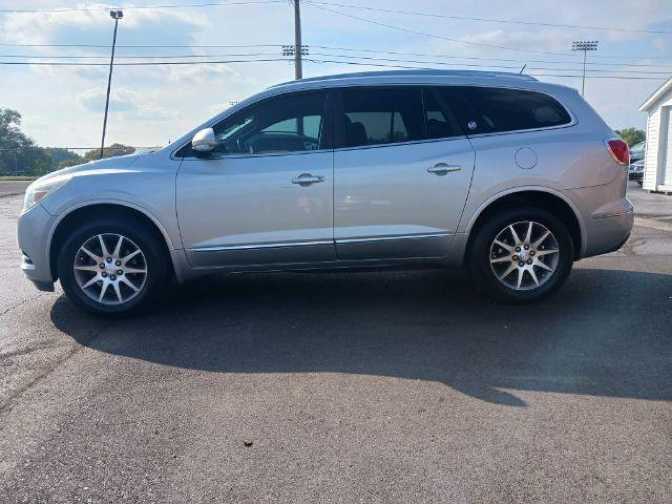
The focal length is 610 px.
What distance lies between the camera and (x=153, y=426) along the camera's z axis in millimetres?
3350

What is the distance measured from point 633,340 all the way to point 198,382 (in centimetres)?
315

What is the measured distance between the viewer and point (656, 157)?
19.8 m

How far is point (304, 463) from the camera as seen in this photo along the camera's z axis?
295 cm

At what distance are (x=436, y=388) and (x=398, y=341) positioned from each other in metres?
0.86

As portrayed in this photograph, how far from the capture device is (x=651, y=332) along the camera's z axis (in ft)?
15.5

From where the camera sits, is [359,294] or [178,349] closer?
[178,349]

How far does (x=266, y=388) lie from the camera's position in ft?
12.6

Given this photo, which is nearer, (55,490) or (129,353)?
(55,490)

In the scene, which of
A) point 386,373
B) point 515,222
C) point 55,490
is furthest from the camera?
point 515,222

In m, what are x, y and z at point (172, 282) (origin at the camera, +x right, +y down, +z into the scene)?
(-1.76, 0.32, 6.61)

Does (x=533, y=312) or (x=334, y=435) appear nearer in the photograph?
(x=334, y=435)

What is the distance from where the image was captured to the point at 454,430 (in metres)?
3.25

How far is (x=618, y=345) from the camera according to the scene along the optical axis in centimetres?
445

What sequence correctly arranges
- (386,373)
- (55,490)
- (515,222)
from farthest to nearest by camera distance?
(515,222) → (386,373) → (55,490)

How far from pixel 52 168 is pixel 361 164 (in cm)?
3459

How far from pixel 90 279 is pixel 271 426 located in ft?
8.93

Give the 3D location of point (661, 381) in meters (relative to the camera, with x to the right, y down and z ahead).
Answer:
(2.01, 0.80, 3.79)

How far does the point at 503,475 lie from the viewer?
9.25 feet

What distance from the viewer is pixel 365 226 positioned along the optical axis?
5129 mm

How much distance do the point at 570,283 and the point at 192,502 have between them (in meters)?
4.77

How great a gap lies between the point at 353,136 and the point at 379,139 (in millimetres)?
227

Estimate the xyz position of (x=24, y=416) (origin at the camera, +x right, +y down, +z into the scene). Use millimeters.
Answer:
(-1778, 942, 3498)
